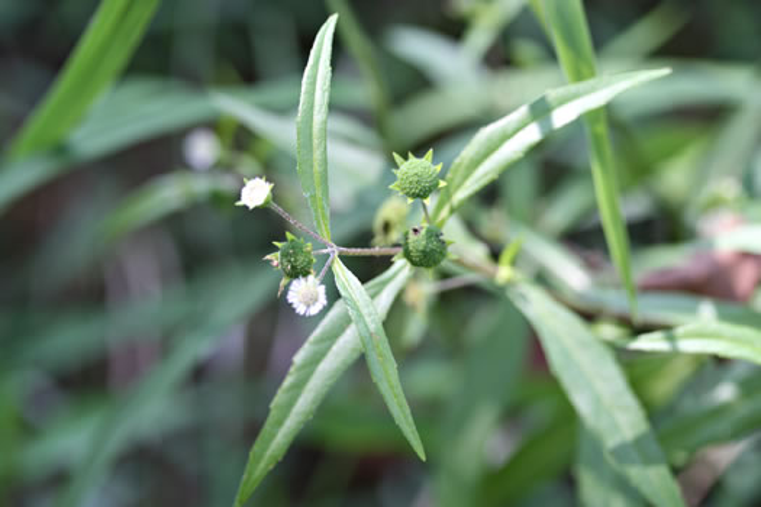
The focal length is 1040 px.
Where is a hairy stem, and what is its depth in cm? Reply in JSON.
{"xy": [299, 225], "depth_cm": 17.9}
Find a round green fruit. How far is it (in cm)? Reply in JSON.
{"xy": [425, 246], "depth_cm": 18.2}
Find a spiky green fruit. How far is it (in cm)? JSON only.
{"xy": [416, 176], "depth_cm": 17.9}
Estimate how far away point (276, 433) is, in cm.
18.2
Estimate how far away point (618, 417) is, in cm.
20.2
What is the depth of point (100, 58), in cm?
25.1
